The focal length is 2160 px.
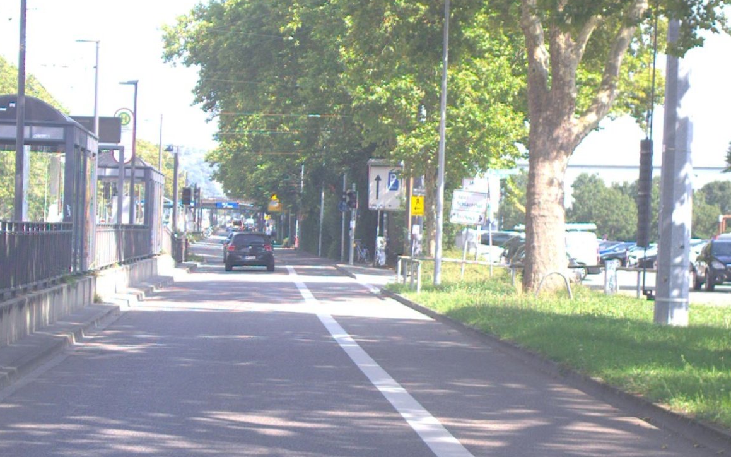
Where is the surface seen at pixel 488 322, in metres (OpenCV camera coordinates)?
(1.82, 1.38, 32.04)

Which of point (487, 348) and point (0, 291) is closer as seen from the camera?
point (0, 291)

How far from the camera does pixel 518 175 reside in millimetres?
68688

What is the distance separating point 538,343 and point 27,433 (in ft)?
37.3

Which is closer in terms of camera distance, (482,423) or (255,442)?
(255,442)

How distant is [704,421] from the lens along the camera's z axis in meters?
16.0

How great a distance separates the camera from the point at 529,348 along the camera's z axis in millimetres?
26707

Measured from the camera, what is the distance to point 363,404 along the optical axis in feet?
60.4

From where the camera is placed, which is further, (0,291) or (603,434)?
(0,291)

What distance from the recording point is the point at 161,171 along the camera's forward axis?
60677 mm

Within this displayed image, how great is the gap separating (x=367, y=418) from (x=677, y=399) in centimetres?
258

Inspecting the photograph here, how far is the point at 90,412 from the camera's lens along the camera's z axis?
17337mm

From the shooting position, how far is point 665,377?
19032mm

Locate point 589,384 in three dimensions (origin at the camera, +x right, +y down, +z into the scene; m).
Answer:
(2.18, 1.50, 21.11)

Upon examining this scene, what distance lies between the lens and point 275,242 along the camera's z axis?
76.6 m

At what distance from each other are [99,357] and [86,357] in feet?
0.56

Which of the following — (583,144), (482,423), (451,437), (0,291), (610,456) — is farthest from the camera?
(583,144)

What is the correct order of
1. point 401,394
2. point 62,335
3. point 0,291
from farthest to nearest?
1. point 62,335
2. point 0,291
3. point 401,394

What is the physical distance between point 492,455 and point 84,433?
3.00 metres

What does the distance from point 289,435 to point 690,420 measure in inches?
129

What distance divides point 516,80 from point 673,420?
5165 centimetres

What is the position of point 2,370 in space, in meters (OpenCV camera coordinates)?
(-3.40, 1.32, 20.13)

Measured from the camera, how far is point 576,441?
1564cm
